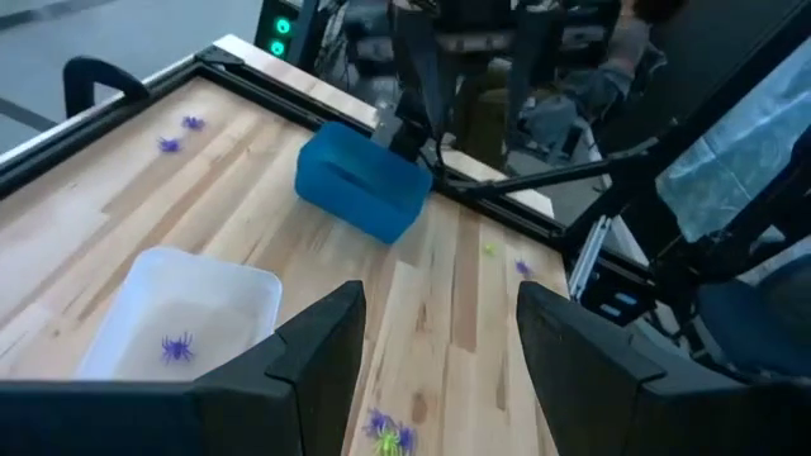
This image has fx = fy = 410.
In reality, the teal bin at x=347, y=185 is 18.1 cm wide.
